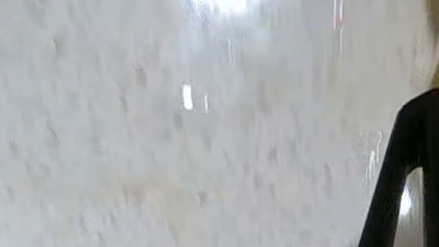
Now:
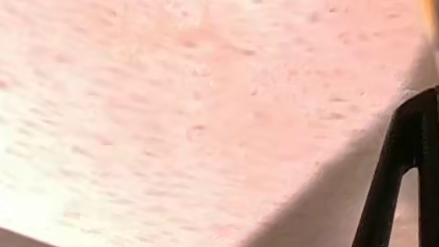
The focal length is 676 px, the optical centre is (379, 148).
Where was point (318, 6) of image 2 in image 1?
[275, 142]
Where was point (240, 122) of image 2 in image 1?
out of view
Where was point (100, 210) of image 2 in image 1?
out of view
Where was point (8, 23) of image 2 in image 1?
out of view
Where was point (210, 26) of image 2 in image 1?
[157, 173]
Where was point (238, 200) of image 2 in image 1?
out of view
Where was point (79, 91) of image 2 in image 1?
out of view
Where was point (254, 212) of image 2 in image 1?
out of view
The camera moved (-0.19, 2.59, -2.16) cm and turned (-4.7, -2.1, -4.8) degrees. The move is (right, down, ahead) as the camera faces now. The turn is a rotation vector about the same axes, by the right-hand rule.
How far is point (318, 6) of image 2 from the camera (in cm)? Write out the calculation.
In image 1: (275, 142)
Lens distortion: small
Without the rotation = (275, 142) rotated by (4.7, 2.1, 4.8) degrees = (303, 79)
Parallax in y = 79 − 6 = 73 px
Pixels from centre = 79 − 148 = -69 px
Depth = (focal length × move down − pixels from centre × move ahead) ÷ parallax = (676 × 2.59 − (-69) × (-2.16)) ÷ 73 = (1750.84 − 149.04) ÷ 73 = 1601.8 ÷ 73 = 21.9 cm
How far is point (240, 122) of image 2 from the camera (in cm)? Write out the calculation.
In image 1: out of view, so can't triangulate
Depth ≈ 24.4 cm
